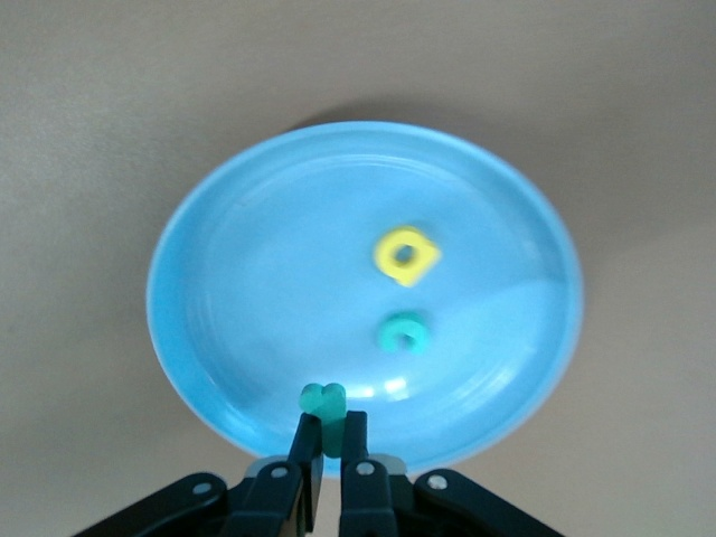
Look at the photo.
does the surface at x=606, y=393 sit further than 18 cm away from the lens yes
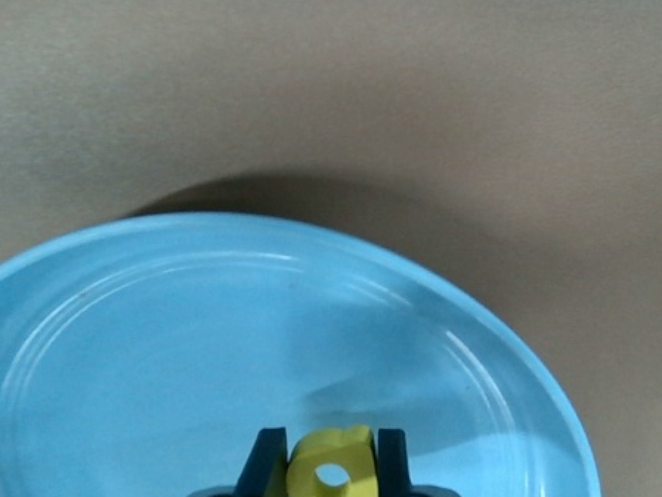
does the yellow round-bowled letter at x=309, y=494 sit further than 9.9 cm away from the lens yes
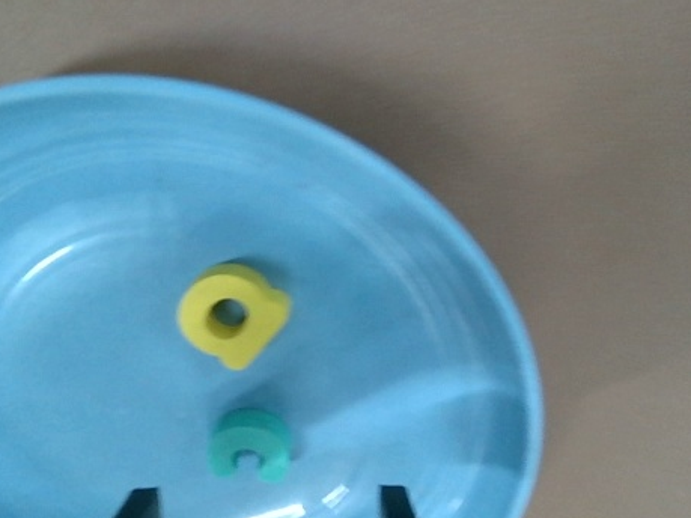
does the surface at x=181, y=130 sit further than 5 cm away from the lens yes
